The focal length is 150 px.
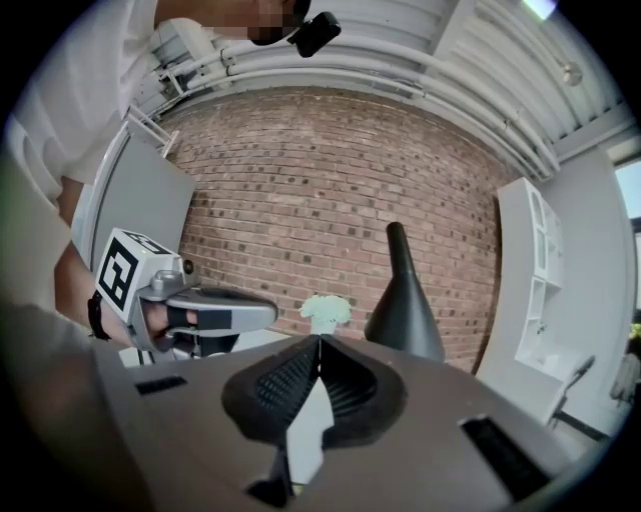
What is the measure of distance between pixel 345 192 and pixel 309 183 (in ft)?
0.648

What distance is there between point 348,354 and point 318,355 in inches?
1.47

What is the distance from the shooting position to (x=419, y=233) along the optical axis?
29.81 inches

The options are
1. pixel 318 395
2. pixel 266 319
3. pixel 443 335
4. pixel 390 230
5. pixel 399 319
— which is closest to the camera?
pixel 266 319

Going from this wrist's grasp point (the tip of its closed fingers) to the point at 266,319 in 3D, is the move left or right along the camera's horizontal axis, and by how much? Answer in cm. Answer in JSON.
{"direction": "left", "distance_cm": 4.5}

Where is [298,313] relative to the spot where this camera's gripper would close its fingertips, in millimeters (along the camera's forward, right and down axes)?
(630, -106, 242)

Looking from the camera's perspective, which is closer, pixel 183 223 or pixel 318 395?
pixel 318 395

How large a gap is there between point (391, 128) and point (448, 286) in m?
1.098

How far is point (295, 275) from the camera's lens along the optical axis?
751mm

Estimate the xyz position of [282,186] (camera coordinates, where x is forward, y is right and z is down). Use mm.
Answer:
(786, -212, -383)

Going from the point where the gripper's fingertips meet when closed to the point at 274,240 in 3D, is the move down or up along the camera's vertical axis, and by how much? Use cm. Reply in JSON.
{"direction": "up", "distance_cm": 13.1}

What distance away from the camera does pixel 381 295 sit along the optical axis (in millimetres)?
737

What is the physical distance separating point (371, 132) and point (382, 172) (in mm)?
327

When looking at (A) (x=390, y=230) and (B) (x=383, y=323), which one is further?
(A) (x=390, y=230)

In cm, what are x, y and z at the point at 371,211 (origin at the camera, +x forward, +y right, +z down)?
(76.9, 26.5, -23.4)

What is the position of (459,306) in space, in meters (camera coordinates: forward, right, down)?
(0.717, 0.846, 0.314)

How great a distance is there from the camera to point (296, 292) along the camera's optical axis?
74.5cm

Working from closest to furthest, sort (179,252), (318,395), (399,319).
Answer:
(399,319) → (318,395) → (179,252)

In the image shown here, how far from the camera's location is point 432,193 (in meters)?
0.775

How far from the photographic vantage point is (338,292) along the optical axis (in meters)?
0.742

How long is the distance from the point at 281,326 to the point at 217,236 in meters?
0.620

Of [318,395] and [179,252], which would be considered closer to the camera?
[318,395]

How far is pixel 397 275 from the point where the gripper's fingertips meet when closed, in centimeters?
21.9

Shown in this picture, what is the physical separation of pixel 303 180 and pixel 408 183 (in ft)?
2.001

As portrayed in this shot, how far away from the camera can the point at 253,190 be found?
2.589ft

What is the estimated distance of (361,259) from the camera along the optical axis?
752mm

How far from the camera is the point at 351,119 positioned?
82.1 cm
